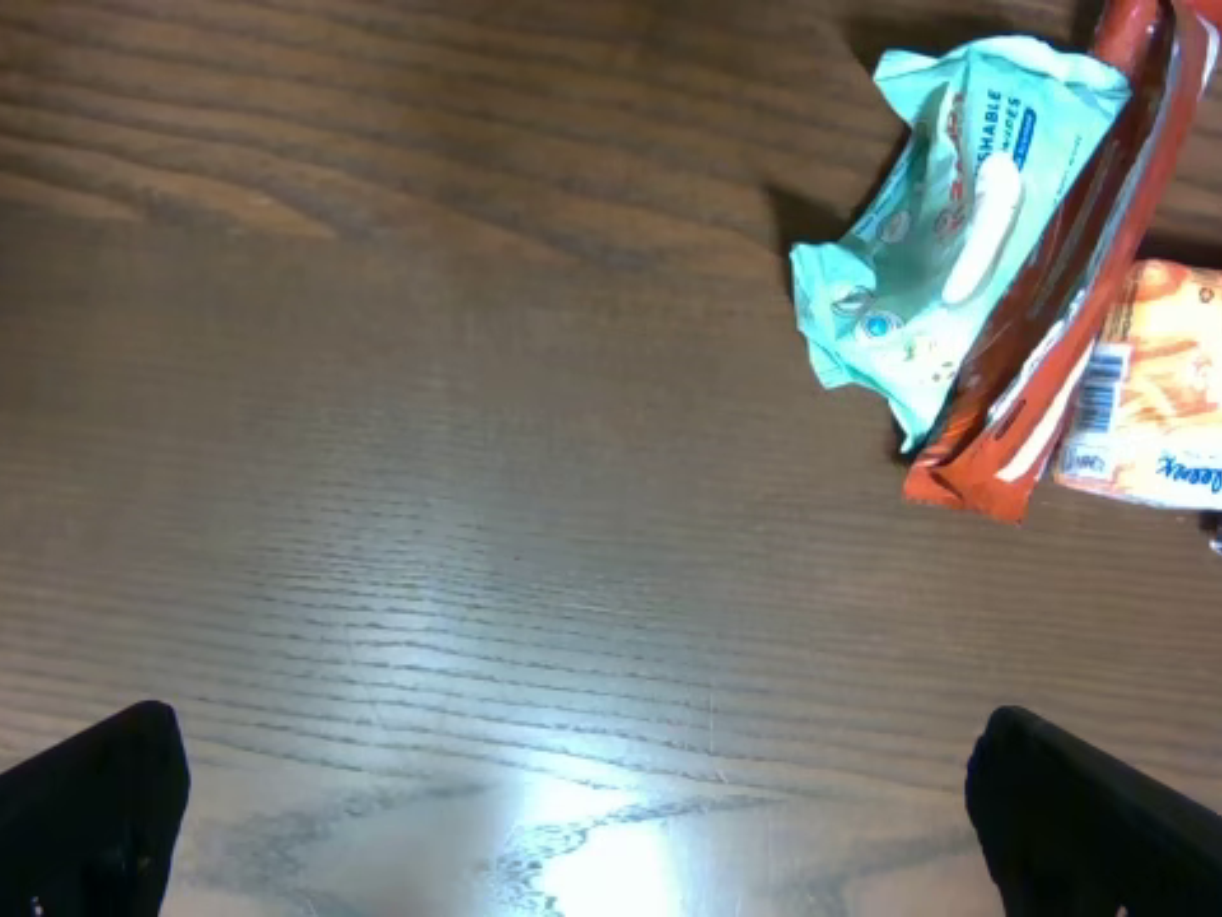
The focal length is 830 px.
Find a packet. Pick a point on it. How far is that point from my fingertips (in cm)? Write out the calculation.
Where the fingertips would meet: at (563, 752), depth ≈ 9.5 cm
Packet: at (1179, 383), depth ≈ 25.1 cm
Ahead = object depth - fingertip depth = 25.1 - 9.5 = 15.6 cm
Right of the fingertips ≈ 18.8 cm
Down from the fingertips ≈ -5.7 cm
Total distance = √(ahead² + right² + down²) = √(15.6² + 18.8² + (-5.7)²) = 25.1 cm
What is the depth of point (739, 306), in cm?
27.2
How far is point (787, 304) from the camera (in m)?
0.273
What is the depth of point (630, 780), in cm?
29.2
